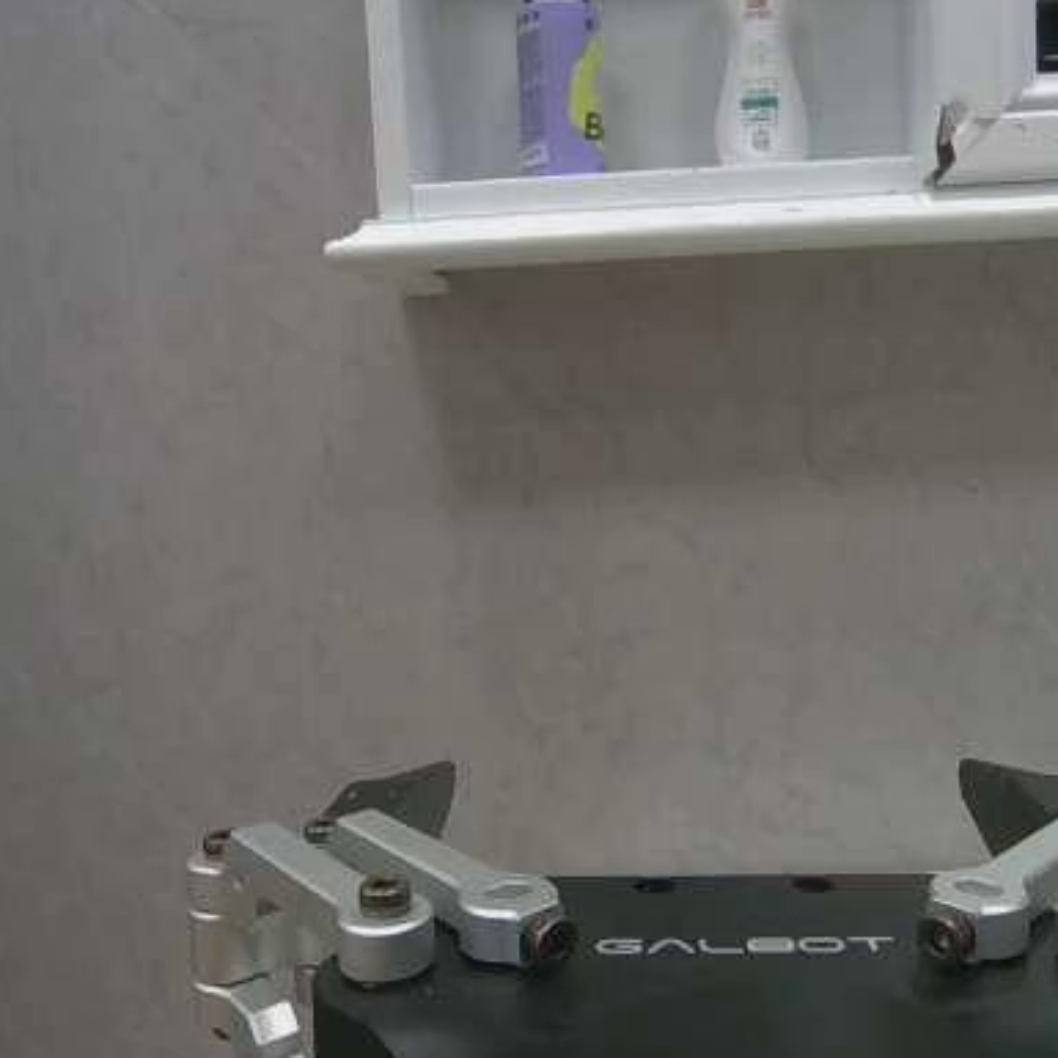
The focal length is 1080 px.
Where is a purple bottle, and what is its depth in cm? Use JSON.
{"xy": [559, 23], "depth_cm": 55.3}
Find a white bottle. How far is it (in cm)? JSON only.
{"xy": [762, 119], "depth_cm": 56.2}
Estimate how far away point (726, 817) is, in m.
0.668
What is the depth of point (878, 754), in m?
0.654
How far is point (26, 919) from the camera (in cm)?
71.6
